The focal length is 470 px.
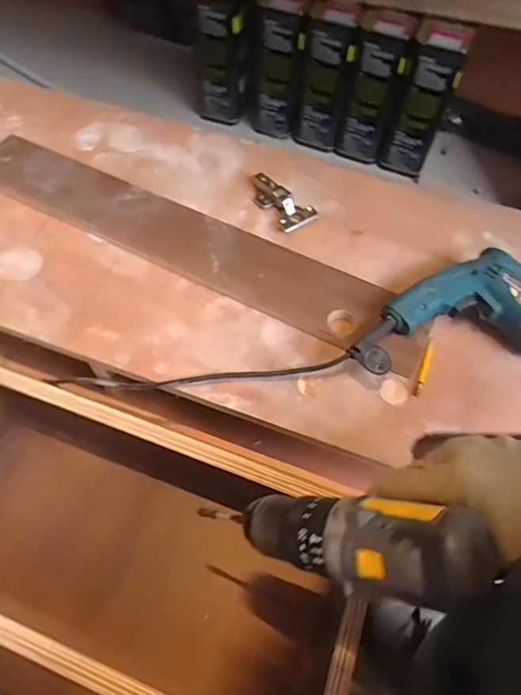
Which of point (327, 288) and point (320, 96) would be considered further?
point (320, 96)

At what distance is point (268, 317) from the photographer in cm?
60.6

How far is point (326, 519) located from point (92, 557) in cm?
36.8

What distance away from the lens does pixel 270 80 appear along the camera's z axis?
907 millimetres

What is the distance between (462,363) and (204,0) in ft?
2.49

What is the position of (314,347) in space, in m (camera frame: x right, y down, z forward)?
(0.068, 0.000, 0.583)

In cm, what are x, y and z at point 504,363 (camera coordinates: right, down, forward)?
(30.2, 2.0, 57.6)

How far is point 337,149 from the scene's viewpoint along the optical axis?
0.95 meters

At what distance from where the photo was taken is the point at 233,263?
619 mm

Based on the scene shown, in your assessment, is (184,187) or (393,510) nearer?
(393,510)

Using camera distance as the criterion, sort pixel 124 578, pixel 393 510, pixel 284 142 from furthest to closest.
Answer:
pixel 284 142, pixel 124 578, pixel 393 510

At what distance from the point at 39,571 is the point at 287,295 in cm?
43.7

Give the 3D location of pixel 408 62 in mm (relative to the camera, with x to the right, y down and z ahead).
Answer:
(248, -475, 776)

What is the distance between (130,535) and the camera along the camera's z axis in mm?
544

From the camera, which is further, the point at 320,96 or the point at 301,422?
the point at 320,96

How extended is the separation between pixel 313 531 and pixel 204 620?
30.7 centimetres

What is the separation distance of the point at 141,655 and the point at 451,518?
0.39 meters

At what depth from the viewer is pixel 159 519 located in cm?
55.7

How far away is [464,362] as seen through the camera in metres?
0.57

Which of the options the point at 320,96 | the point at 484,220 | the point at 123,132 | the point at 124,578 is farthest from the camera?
the point at 320,96

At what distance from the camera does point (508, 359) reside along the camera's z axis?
1.891 ft

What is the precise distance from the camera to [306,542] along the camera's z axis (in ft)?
0.95

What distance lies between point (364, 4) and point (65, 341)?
0.76m
